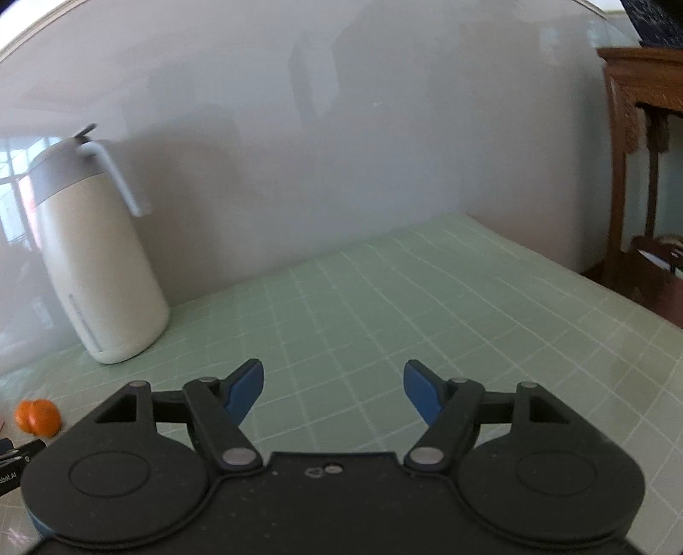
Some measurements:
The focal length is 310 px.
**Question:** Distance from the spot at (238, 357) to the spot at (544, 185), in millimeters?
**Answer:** About 656 millimeters.

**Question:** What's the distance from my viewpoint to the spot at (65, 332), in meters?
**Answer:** About 0.396 meters.

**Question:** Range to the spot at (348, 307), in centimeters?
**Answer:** About 32.1 centimeters.

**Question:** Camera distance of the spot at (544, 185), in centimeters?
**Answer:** About 53.9 centimeters.

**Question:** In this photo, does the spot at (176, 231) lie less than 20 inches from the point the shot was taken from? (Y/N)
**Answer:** Y.

